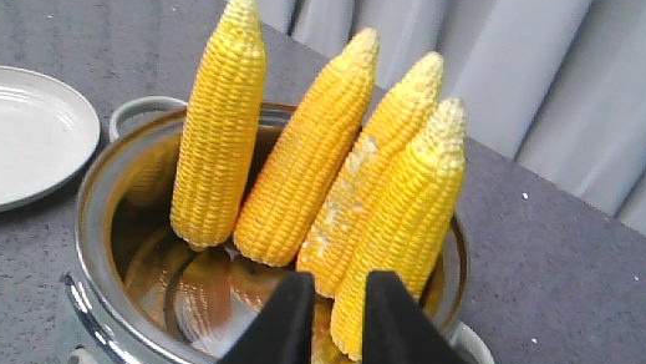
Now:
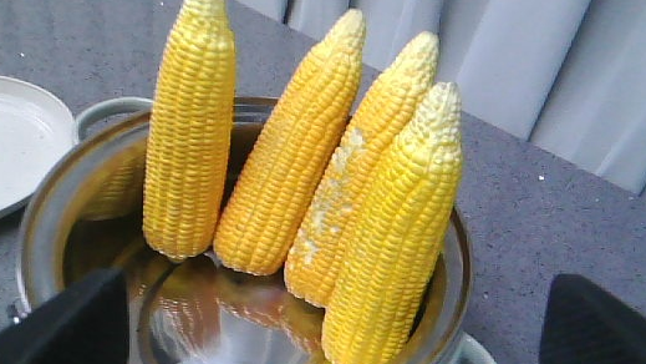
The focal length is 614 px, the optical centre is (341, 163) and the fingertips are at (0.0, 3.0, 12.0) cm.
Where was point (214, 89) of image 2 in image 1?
[247, 93]
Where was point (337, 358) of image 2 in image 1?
[345, 342]
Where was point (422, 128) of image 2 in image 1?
[432, 137]
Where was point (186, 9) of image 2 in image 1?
[225, 19]
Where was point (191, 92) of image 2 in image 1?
[226, 95]
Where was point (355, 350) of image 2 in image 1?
[361, 335]
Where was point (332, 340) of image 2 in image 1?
[341, 326]
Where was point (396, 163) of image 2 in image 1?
[408, 167]
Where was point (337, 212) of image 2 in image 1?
[349, 211]
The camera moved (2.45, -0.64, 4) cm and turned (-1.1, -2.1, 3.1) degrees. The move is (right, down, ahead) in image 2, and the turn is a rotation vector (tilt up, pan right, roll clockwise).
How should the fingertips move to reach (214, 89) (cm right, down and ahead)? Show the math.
Same point in image 1: (247, 93)
Lens distortion: small
Without the rotation = (247, 93) rotated by (1.1, 2.1, -3.1) degrees = (266, 86)
Disparity in x = 266 - 214 = 52 px
Pixels from centre = 266 - 341 = -75 px
Depth = (focal length * move right - pixels from centre * move ahead) / disparity = (614 * 2.45 - (-75) * 4) / 52 = (1504.3 - (-300)) / 52 = 1804.3 / 52 = 34.7 cm
Right of the camera = (x - centre x) * depth / focal length = (214 - 341) * 34.7 / 614 = -7.2 cm
Down from the camera = (y - centre y) * depth / focal length = (89 - 163) * 34.7 / 614 = -4.2 cm
Offset = (right, down, depth) - fingertips = (-7.2, -4.2, 34.7) - (0.0, 3.0, 12.0) = (-7.2, -7.2, 22.7) cm
Is that point where the fingertips would close? no
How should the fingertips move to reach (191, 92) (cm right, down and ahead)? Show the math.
Same point in image 1: (226, 95)
Lens distortion: small
Without the rotation = (226, 95) rotated by (1.1, 2.1, -3.1) degrees = (245, 89)
Disparity in x = 245 - 191 = 54 px
Pixels from centre = 245 - 341 = -96 px
Depth = (focal length * move right - pixels from centre * move ahead) / disparity = (614 * 2.45 - (-96) * 4) / 54 = (1504.3 - (-384)) / 54 = 1888.3 / 54 = 35.0 cm
Right of the camera = (x - centre x) * depth / focal length = (191 - 341) * 35.0 / 614 = -8.6 cm
Down from the camera = (y - centre y) * depth / focal length = (92 - 163) * 35.0 / 614 = -4.0 cm
Offset = (right, down, depth) - fingertips = (-8.6, -4.0, 35.0) - (0.0, 3.0, 12.0) = (-8.6, -7.0, 23.0) cm
Is that point where the fingertips would close? no
